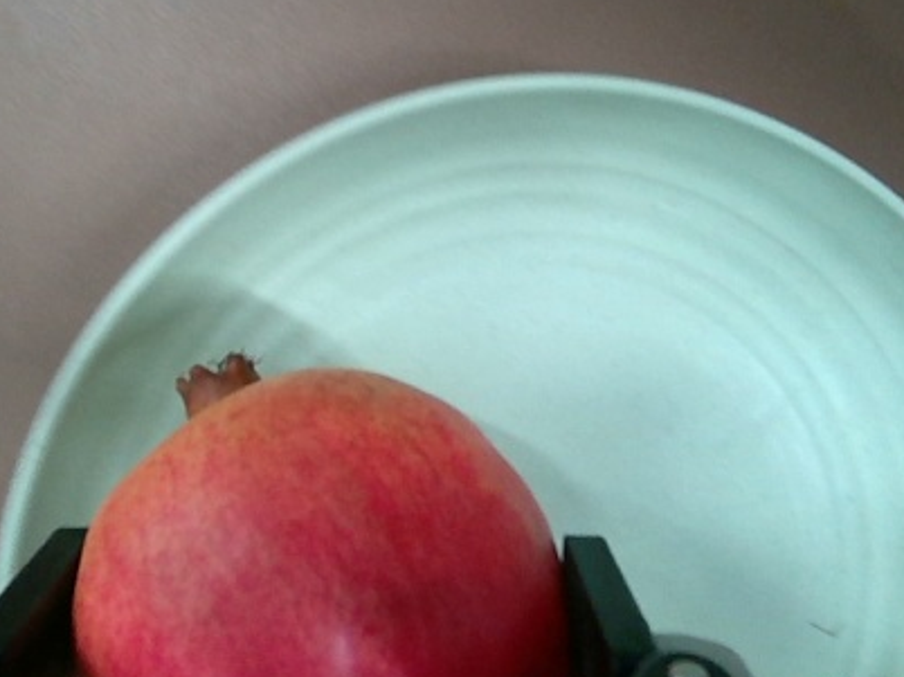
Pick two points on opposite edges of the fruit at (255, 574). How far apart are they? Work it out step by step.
Actual span ≈ 7.2 cm
Edges: (79, 574), (558, 574)
Span in the image = 558 − 79 = 479 px
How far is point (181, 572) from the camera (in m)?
0.117
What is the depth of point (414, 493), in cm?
12.4
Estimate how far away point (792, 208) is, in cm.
18.9
